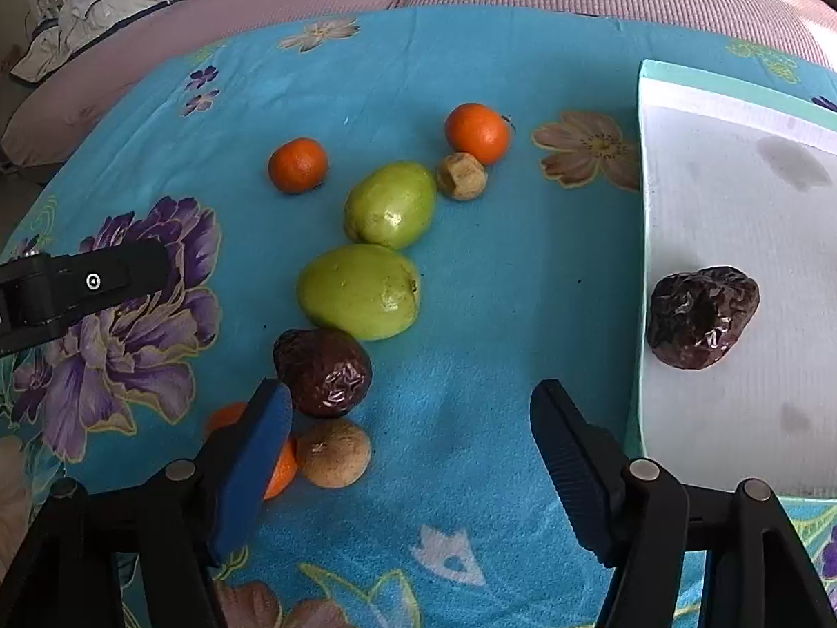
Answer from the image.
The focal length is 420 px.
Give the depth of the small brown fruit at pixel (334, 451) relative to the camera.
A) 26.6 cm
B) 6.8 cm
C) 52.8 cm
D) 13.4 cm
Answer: D
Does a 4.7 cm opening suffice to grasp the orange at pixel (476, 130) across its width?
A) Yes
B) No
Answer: A
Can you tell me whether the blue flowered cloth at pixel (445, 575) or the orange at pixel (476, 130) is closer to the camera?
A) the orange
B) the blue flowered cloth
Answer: B
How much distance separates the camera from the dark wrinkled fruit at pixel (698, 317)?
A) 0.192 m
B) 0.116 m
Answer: B
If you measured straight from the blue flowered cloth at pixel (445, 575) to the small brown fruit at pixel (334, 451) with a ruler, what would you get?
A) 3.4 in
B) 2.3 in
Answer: B
